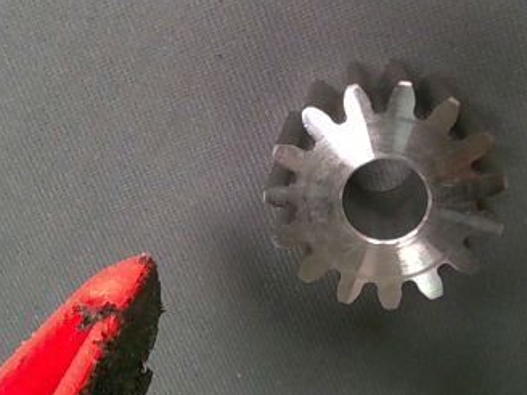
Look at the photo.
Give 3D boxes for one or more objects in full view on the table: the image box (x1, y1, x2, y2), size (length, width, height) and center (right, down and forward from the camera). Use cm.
- silver metal gear: [265, 79, 506, 310]; [4.0, 3.9, 2.0]; [2.3, -0.3, 11.7] cm

